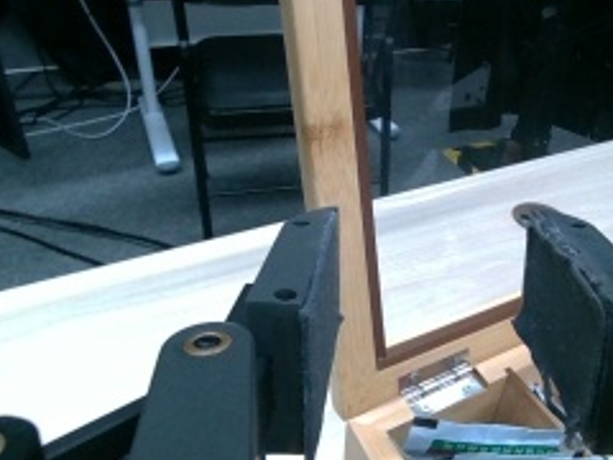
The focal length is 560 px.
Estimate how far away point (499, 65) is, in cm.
23.3
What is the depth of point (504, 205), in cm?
25.8
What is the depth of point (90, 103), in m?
1.939
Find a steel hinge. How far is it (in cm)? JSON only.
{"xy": [445, 382], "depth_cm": 25.1}
